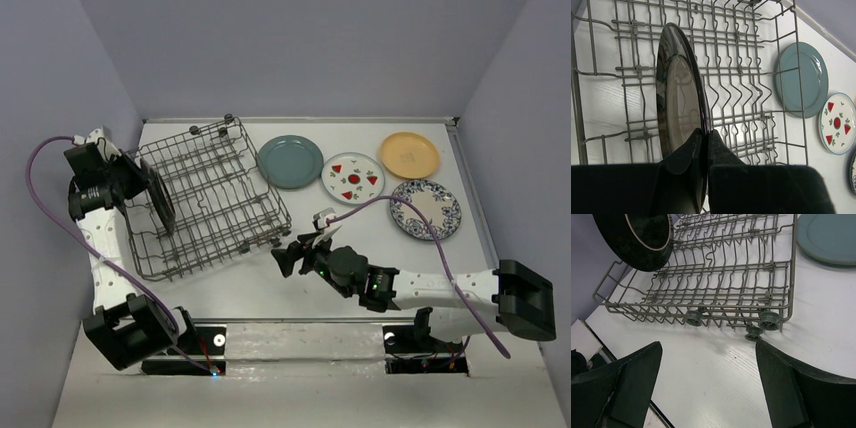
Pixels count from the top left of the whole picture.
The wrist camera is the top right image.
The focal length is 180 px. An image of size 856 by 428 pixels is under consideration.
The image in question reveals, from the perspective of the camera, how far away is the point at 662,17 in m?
0.363

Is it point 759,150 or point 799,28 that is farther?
point 799,28

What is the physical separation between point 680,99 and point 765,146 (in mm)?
344

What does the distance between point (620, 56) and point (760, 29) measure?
0.346 metres

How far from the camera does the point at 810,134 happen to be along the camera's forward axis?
0.550 meters

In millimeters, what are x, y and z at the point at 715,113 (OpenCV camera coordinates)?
(4, 15, 411)

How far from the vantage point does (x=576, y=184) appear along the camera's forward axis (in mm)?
32

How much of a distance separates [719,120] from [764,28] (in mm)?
277

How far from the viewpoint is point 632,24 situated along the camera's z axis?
33.7cm

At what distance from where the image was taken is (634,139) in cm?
33.3

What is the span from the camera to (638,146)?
338 mm

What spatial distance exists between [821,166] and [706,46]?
51.3cm

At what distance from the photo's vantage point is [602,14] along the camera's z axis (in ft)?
1.056

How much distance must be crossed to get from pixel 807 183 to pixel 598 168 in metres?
0.039

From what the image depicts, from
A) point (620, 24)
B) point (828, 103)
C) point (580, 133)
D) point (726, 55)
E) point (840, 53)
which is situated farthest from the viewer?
point (840, 53)

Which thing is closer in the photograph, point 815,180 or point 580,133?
point 815,180

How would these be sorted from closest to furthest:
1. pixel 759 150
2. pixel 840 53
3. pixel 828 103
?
pixel 759 150 → pixel 828 103 → pixel 840 53

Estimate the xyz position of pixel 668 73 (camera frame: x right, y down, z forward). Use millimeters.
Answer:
(-50, -38, 205)

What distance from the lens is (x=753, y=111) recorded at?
458mm

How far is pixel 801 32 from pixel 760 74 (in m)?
0.219

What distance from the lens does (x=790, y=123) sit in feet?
1.684

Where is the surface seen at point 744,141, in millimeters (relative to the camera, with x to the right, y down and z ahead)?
(78, 84, 443)

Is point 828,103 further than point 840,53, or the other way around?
point 840,53
